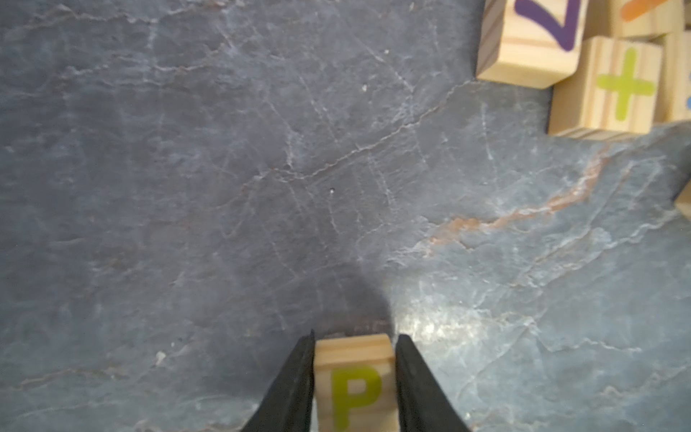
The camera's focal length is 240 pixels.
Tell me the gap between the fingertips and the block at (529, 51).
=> I estimate 12.1 cm.
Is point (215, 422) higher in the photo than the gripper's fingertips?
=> No.
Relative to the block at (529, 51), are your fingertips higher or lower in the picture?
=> The fingertips are lower in the picture.
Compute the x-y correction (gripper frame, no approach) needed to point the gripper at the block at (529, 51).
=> Shift 6.3 cm right and 9.7 cm up.
